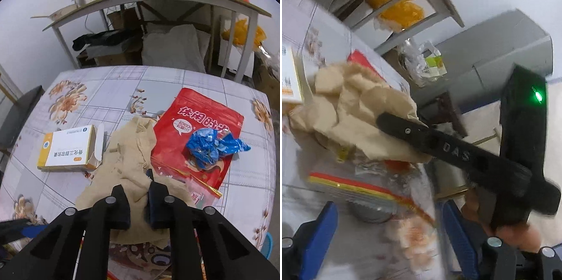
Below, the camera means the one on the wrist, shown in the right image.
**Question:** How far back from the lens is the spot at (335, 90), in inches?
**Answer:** about 7.5 in

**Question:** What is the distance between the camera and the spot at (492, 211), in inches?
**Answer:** about 5.7 in

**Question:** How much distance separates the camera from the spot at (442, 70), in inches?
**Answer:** about 68.4 in

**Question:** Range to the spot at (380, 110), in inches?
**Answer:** about 7.3 in

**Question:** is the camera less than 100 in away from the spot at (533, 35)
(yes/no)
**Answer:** yes

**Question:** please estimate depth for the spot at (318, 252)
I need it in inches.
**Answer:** about 2.9 in

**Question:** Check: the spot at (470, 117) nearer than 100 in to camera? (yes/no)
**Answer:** yes

